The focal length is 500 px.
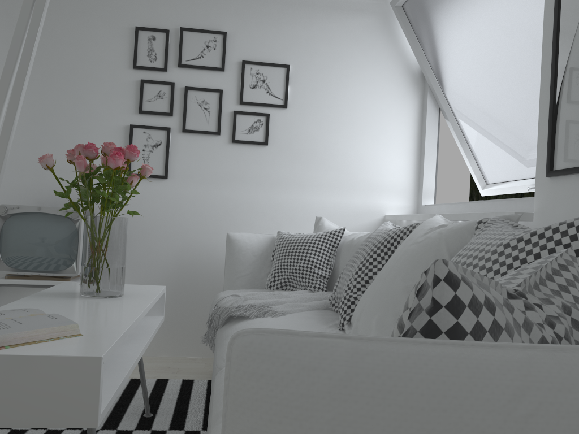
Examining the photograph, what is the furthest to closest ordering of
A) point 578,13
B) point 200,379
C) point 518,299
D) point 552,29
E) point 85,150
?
point 200,379 > point 85,150 > point 552,29 > point 578,13 > point 518,299

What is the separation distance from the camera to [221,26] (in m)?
3.03

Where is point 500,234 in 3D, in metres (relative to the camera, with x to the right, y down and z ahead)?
(0.48, 0.04, 1.14)

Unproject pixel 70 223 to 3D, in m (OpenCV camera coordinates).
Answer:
(-1.12, 0.03, 2.57)

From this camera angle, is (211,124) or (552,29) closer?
(552,29)

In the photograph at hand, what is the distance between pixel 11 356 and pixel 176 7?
246 cm

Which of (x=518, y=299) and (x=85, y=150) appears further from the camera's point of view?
(x=85, y=150)

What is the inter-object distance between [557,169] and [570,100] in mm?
218

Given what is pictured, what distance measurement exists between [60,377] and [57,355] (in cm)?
5

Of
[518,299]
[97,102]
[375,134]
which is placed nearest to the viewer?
[518,299]

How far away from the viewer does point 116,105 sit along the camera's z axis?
2954 mm

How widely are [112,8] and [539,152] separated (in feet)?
8.12

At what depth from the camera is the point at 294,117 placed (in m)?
3.09

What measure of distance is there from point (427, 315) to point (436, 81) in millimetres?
2927

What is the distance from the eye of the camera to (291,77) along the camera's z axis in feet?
10.1

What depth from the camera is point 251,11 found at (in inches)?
120

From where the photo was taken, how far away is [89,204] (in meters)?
1.86

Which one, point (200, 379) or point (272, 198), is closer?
point (200, 379)

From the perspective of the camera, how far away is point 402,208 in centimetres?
317

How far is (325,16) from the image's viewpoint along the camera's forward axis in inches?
123

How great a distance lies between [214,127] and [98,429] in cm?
176

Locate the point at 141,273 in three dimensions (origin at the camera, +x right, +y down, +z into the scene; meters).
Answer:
(-0.87, 0.33, 2.97)

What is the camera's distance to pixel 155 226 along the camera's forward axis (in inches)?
117
